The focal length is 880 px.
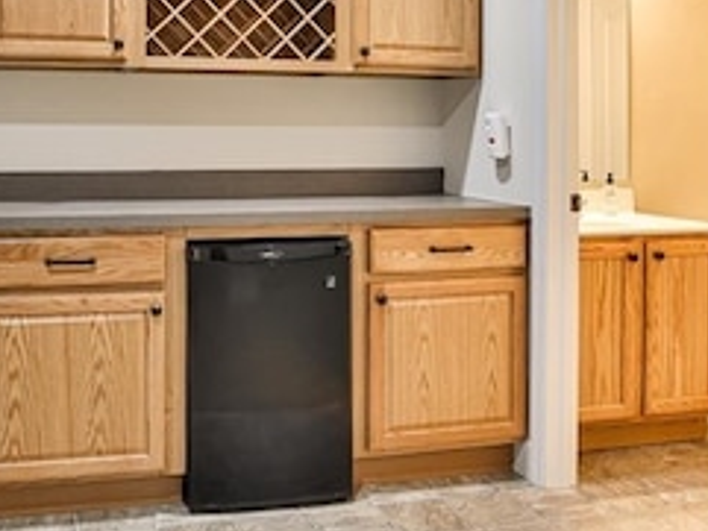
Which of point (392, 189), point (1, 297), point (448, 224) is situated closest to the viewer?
point (1, 297)

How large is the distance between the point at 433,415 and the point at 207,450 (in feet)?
2.55

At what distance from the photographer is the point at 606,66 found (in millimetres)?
4074

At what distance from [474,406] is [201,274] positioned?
41.9 inches

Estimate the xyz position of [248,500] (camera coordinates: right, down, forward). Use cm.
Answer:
(-35, 72, 287)

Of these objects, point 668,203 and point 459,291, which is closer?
point 459,291

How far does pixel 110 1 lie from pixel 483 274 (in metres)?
1.57

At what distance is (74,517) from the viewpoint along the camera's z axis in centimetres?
275

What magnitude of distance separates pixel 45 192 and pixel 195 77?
2.34 feet

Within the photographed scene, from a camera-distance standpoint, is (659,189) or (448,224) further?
(659,189)

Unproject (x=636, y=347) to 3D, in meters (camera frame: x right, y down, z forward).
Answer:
(1.01, 0.28, 3.52)

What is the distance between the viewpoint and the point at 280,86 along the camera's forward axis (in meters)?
3.39

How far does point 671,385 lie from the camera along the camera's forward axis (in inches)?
142

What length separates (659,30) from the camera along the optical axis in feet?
13.1

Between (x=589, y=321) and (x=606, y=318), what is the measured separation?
76 millimetres

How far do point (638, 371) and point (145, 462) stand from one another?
1.86 m

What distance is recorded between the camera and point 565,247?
3094 mm

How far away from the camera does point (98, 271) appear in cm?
262

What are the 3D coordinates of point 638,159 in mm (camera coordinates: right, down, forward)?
(1237, -496, 4124)

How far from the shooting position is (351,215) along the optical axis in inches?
114

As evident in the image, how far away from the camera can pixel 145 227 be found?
2649mm

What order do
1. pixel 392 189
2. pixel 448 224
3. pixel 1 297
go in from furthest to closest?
pixel 392 189 → pixel 448 224 → pixel 1 297

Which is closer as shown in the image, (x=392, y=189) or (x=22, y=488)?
(x=22, y=488)
